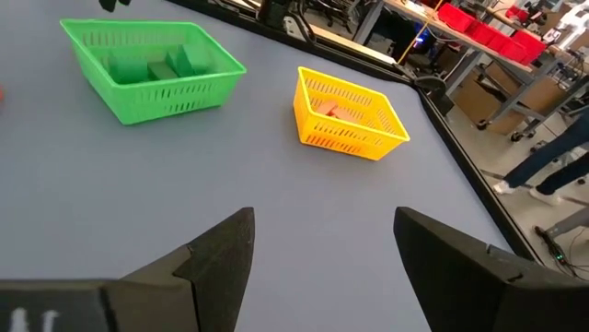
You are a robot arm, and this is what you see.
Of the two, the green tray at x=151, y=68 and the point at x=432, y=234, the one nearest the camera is the point at x=432, y=234.
